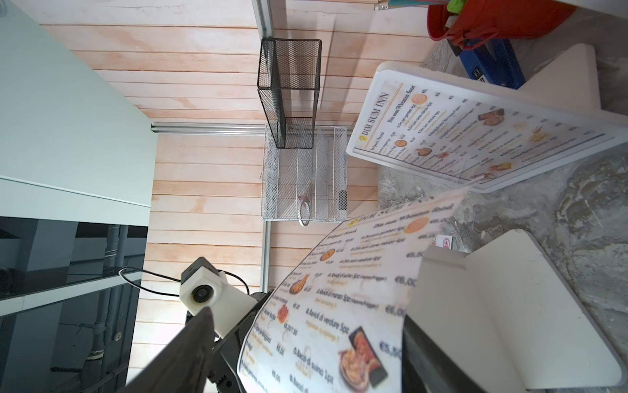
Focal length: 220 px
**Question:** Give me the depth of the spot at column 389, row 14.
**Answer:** The depth is 18.2 inches.

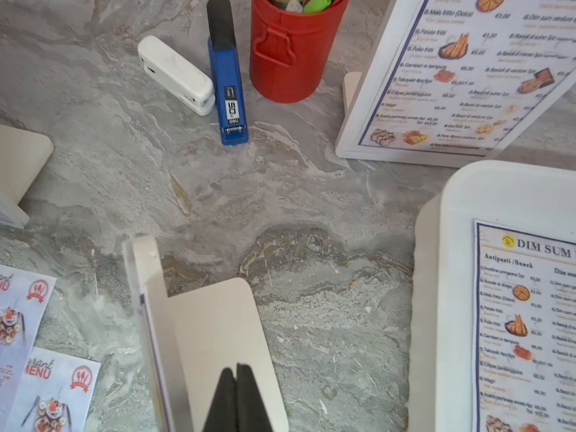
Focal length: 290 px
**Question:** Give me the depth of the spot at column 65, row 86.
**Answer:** The depth is 13.3 inches.

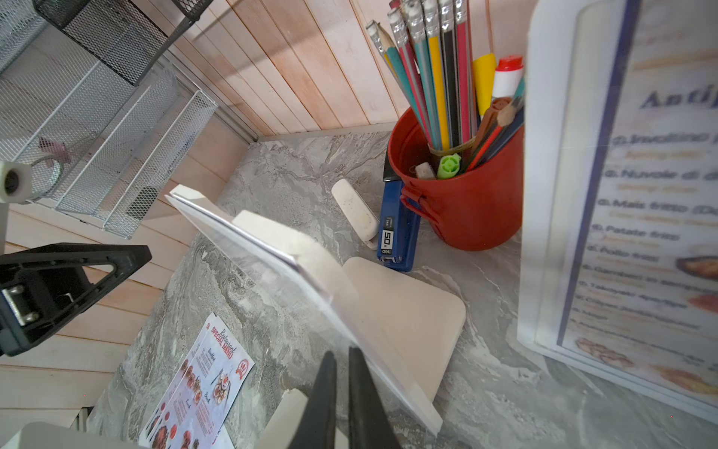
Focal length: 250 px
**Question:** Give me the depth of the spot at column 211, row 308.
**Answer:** The depth is 18.6 inches.

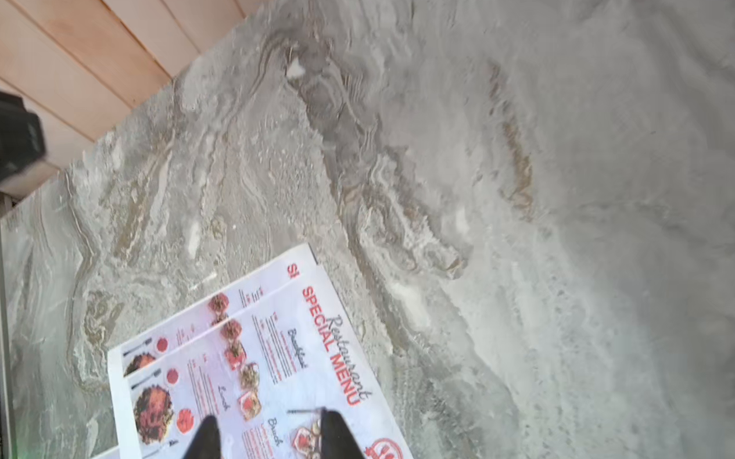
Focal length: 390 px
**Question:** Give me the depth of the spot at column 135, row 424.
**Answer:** The depth is 11.4 inches.

